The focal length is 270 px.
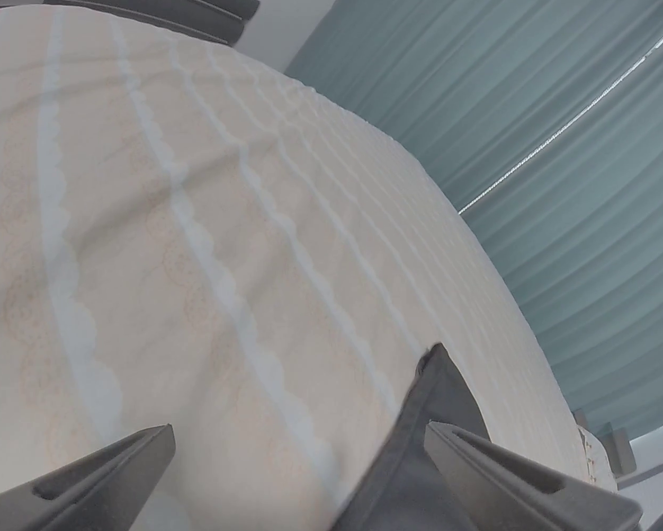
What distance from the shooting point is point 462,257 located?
24.76 inches

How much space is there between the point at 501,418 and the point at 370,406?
266mm

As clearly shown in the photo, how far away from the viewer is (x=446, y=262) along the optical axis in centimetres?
48.0

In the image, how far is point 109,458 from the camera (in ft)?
0.159

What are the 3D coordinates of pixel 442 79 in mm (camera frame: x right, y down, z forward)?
(639, -1045, 1365)

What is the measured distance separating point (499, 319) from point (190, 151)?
0.652 m

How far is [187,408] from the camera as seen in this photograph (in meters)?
0.094

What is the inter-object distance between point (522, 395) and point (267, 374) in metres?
0.525

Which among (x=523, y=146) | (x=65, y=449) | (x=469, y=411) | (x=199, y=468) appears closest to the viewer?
(x=65, y=449)

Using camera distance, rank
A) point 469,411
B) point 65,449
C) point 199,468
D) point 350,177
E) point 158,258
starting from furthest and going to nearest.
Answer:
point 350,177 > point 469,411 > point 158,258 > point 199,468 > point 65,449

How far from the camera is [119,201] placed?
123 millimetres

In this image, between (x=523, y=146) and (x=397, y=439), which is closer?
(x=397, y=439)

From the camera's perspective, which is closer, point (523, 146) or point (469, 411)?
point (469, 411)

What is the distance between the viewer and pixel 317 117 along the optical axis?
496mm

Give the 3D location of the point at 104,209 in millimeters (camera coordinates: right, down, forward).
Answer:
(-117, -33, 114)

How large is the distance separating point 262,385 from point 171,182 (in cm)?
13.7

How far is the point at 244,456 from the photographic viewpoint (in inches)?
3.81

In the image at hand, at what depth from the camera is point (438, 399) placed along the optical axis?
8.07 inches

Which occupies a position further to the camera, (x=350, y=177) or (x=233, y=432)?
(x=350, y=177)

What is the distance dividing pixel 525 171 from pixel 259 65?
134.5 cm

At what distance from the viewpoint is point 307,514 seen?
9.5cm

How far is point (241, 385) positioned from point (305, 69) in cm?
229.7

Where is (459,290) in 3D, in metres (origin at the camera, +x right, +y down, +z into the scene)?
(0.219, 0.038, 0.450)
